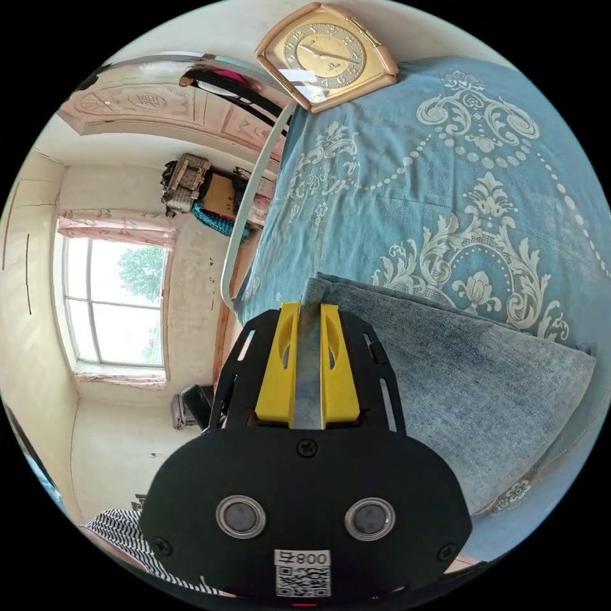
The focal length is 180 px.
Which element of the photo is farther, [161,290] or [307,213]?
[161,290]

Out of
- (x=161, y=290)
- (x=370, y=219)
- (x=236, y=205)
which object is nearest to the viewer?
(x=370, y=219)

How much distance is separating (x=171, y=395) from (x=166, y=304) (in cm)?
208.3

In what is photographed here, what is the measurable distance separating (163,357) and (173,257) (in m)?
1.868

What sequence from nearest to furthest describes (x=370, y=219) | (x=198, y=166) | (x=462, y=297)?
(x=462, y=297)
(x=370, y=219)
(x=198, y=166)

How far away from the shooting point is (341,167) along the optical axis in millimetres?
354

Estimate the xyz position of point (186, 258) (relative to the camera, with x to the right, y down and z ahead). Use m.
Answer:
(-1.794, -0.714, 2.332)

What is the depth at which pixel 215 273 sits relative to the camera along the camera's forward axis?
2.680m

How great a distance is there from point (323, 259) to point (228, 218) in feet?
6.350

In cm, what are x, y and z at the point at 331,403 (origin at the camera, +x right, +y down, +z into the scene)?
(1.0, 3.7, 6.3)

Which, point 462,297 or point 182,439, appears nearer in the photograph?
point 462,297

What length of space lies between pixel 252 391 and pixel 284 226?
536 millimetres

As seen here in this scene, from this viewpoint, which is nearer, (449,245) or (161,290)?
(449,245)

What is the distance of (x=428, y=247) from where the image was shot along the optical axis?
0.212 metres

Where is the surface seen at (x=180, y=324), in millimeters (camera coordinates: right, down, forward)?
(-2147, 306, 2645)

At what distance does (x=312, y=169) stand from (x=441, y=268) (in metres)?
0.452

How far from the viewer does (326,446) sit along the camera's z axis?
4.4 centimetres

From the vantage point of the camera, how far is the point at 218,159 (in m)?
1.338

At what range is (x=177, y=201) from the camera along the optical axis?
1.345 meters

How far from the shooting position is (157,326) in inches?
99.83

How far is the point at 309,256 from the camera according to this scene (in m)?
0.418

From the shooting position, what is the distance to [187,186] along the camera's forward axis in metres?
1.322

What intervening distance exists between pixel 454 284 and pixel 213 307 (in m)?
3.235
